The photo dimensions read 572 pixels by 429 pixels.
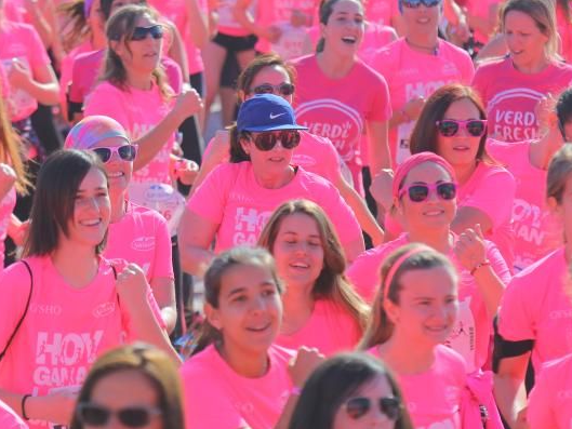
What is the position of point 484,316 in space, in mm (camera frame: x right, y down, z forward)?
(755, 386, 14318)

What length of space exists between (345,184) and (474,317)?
8.72 ft

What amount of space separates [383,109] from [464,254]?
5.28 m

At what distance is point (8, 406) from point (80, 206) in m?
1.35

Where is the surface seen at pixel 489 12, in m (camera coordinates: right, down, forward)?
(1.41, -1.41, 26.24)

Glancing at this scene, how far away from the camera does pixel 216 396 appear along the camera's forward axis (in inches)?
437

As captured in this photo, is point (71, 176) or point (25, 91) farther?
point (25, 91)

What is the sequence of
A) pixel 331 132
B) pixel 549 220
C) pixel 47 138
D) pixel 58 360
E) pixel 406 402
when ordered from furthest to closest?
pixel 47 138, pixel 331 132, pixel 549 220, pixel 58 360, pixel 406 402

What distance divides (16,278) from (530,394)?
1943mm

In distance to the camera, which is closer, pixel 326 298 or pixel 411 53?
pixel 326 298

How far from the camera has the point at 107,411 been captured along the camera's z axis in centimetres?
833

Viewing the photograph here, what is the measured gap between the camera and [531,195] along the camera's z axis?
653 inches

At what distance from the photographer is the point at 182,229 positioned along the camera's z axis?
50.9 ft

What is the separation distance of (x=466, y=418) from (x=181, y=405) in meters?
3.16

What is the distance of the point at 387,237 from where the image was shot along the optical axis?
17.1 metres

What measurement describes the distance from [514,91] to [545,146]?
7.75 feet

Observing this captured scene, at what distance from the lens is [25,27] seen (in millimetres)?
21960

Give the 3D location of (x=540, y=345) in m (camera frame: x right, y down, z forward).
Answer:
(0.89, 0.46, 13.17)

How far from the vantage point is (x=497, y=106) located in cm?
1898

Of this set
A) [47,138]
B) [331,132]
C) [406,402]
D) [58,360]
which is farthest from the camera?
[47,138]

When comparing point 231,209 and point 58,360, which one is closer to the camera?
point 58,360

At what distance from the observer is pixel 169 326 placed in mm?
13710

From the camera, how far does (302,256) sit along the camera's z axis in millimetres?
12831
